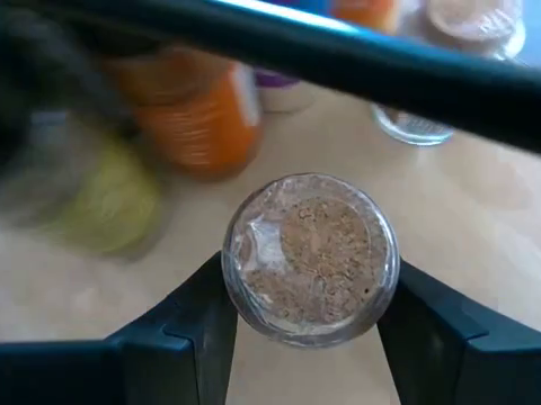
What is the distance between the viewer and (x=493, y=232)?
151 millimetres

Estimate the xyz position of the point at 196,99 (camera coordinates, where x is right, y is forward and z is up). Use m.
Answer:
(-0.021, 0.105, 0.030)

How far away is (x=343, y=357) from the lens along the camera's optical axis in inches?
5.58

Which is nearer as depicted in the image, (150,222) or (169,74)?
(169,74)

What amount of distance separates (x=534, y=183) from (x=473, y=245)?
0.131ft

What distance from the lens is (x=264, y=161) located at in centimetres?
16.8

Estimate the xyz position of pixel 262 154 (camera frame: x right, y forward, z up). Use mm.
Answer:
(-4, 170, 22)

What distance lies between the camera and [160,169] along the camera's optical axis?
17.0 cm

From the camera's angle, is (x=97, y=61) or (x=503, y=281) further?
(x=503, y=281)

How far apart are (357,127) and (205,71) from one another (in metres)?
0.093

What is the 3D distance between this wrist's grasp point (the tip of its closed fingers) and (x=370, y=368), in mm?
61

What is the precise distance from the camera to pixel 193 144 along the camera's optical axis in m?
0.127

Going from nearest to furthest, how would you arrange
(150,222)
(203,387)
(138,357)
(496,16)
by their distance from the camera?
(138,357) < (203,387) < (496,16) < (150,222)

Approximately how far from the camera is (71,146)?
3.45 inches

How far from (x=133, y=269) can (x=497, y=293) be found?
0.176 m

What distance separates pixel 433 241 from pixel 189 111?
11.0 cm

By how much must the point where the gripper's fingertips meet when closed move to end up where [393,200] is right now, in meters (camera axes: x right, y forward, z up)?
(0.043, 0.049, 0.020)

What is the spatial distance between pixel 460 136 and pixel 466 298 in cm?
11.4

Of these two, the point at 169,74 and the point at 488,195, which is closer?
the point at 169,74

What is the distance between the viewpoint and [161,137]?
12.5 centimetres

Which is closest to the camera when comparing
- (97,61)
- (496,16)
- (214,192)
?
(97,61)

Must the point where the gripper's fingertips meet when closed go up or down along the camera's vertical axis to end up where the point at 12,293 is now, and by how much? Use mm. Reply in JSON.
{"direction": "down", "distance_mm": 32}

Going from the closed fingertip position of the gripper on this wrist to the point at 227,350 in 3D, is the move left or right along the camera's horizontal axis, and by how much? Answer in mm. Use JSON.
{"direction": "left", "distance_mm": 20}

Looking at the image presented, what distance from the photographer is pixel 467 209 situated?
15.5 cm

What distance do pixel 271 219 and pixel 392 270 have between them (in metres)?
0.029

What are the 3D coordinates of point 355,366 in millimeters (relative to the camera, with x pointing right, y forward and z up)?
(33, 140, -63)

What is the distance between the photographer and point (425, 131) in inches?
6.21
